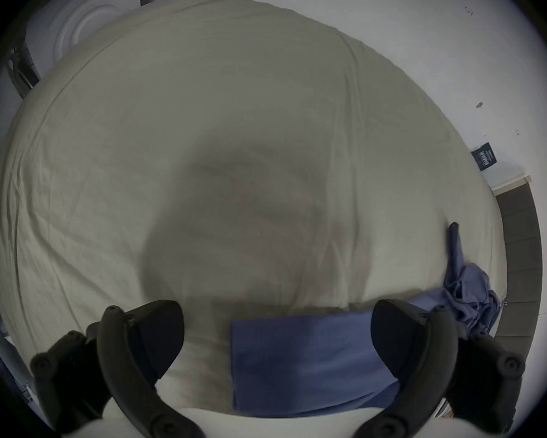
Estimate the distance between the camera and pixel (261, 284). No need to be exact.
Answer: Approximately 107 millimetres
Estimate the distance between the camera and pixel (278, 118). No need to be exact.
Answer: Approximately 130 millimetres
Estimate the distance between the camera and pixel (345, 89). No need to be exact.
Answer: Approximately 166 millimetres
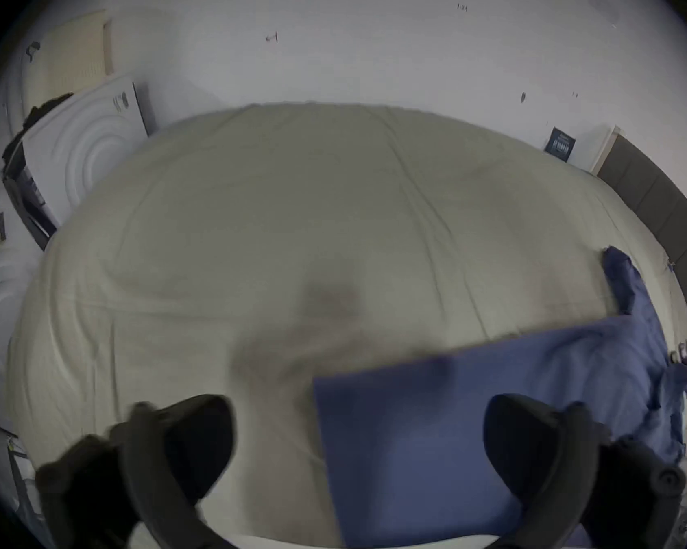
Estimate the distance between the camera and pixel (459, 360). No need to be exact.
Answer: Approximately 153 millimetres
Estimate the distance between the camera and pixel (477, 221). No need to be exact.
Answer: Approximately 250 millimetres
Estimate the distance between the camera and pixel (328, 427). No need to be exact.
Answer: Approximately 129 millimetres
